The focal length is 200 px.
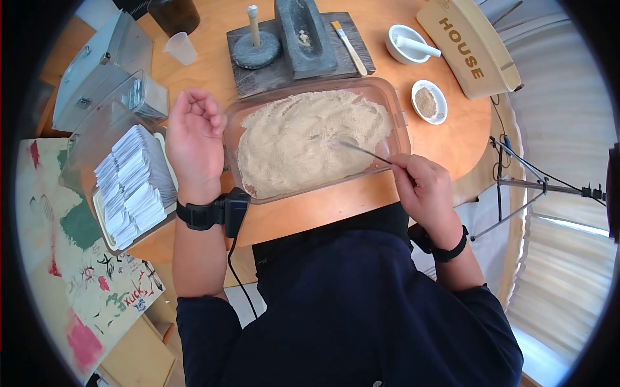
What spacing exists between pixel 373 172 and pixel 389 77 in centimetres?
19.9

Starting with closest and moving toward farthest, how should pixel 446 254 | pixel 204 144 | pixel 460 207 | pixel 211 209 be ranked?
pixel 204 144, pixel 211 209, pixel 446 254, pixel 460 207

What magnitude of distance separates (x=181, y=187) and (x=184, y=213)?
37 mm

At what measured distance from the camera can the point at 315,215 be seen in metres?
0.33

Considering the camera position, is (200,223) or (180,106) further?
(200,223)

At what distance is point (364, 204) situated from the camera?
0.34 meters

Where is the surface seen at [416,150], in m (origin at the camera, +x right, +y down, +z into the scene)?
(0.188, -0.085, 0.348)

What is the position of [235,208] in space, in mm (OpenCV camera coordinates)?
(-108, 19, 240)

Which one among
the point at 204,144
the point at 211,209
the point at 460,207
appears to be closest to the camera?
the point at 204,144

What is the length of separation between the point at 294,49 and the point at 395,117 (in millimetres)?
209

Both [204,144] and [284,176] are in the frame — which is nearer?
[204,144]

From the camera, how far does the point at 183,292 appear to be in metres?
0.24

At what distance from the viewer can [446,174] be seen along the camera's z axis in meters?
0.23

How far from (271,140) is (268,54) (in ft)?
0.45

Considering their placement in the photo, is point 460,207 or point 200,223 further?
point 460,207

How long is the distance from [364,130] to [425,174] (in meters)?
0.14

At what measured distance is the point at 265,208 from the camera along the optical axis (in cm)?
30.8

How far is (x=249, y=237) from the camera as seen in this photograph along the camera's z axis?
0.31 m

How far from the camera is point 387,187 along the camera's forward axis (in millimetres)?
354

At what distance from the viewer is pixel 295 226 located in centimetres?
32.7

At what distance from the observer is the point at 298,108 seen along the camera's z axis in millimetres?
300

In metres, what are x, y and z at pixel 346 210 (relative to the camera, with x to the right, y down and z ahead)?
(0.045, 0.029, 0.338)

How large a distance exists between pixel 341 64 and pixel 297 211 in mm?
251
